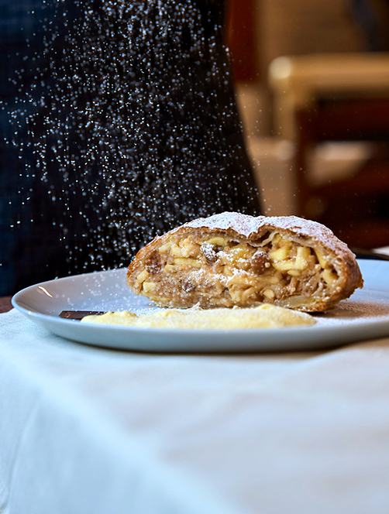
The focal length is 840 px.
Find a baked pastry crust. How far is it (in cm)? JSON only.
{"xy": [246, 263], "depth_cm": 52.0}
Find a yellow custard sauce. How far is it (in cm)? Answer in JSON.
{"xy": [207, 317], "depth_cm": 42.0}
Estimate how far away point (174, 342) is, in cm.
38.4
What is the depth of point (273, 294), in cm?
51.4
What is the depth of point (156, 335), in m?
0.382
